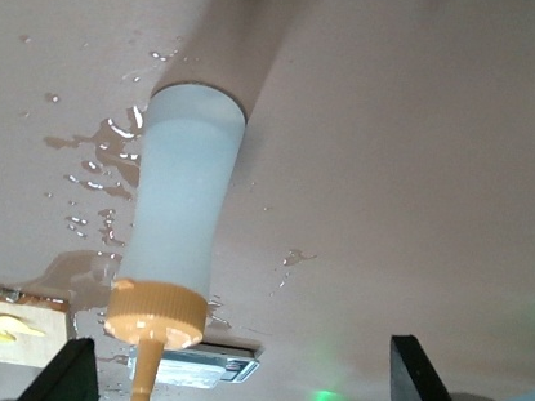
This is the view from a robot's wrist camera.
At what distance from the camera does the sauce at pixel <190, 196> appear?
A. 0.13 meters
B. 0.19 meters
C. 0.30 meters
C.

My fingers vs the sauce at pixel <190, 196>: how far apart, left to right?
A. 0.04 meters to the right
B. 0.04 meters to the left
B.

how far is the sauce at pixel <190, 196> off the gripper line vertically in the hand cam
A. 0.02 meters down
B. 0.02 meters up
B.

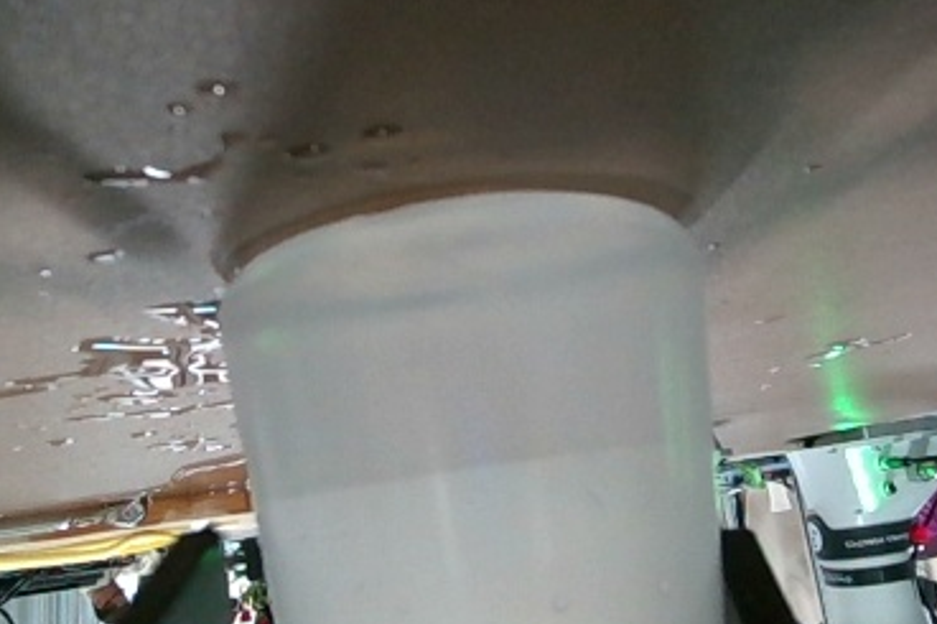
At what distance from the camera does the sauce at pixel <477, 475> appear?
A. 0.03 meters
B. 0.11 meters
C. 0.01 meters
D. 0.06 meters
B.

how far is the sauce at pixel <477, 475> off the gripper line vertically in the hand cam
A. 0.03 meters down
B. 0.03 meters up
B.

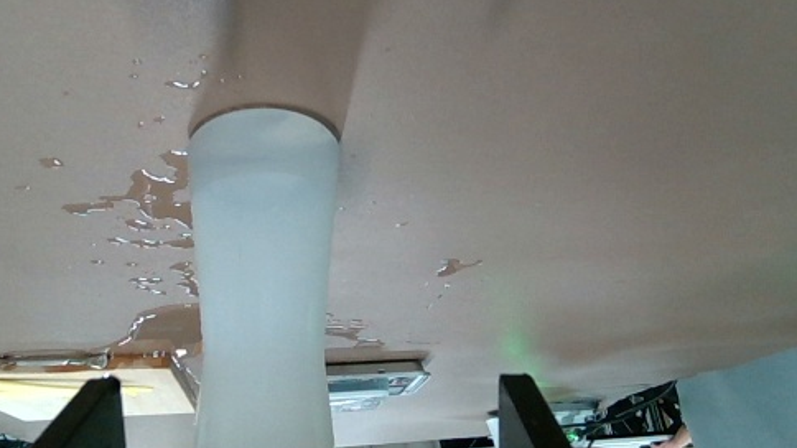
At what distance from the camera does the bottle at pixel <259, 346> appear?
A. 0.24 meters
B. 0.10 meters
C. 0.16 meters
D. 0.36 meters
A.

